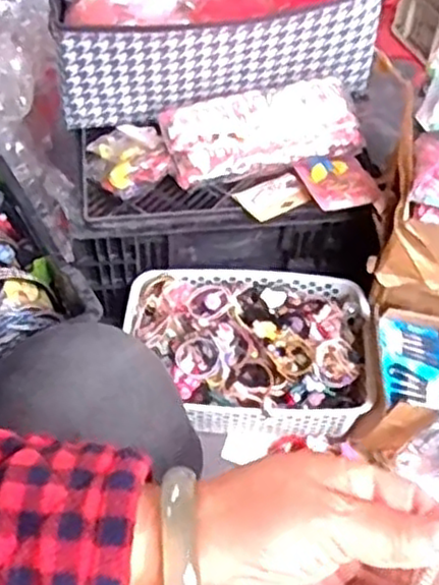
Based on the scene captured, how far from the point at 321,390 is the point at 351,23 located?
17.31 inches

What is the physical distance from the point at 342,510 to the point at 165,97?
2.397 ft

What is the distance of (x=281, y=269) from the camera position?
3.243ft

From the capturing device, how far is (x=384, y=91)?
1.272 meters

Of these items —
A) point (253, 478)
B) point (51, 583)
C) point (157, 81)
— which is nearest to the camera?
point (51, 583)

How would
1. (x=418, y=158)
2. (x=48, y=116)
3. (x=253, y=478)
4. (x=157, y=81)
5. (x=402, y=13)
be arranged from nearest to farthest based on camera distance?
1. (x=253, y=478)
2. (x=418, y=158)
3. (x=157, y=81)
4. (x=48, y=116)
5. (x=402, y=13)

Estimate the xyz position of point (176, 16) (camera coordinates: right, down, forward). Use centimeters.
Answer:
(-5.2, -33.4, 86.8)

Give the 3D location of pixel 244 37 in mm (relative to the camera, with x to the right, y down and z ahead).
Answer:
(29, -302, 856)

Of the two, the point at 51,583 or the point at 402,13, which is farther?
the point at 402,13

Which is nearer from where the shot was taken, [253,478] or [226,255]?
[253,478]

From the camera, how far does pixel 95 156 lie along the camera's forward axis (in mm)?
928

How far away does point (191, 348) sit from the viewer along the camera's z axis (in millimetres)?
875

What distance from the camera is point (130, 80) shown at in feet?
2.946

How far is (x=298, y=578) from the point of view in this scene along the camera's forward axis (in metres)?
0.281

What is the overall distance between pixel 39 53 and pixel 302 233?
2.115 ft

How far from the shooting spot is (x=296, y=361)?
2.905 feet

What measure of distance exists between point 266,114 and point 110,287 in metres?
0.304

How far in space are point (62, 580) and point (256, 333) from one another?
0.639 m

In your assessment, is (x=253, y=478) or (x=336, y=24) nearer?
(x=253, y=478)

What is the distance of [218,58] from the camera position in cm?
88.3

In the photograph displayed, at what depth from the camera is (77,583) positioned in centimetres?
26.5

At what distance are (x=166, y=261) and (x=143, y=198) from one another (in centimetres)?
9.9

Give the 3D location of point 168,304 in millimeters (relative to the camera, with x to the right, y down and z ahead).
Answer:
(-67, 15, 942)
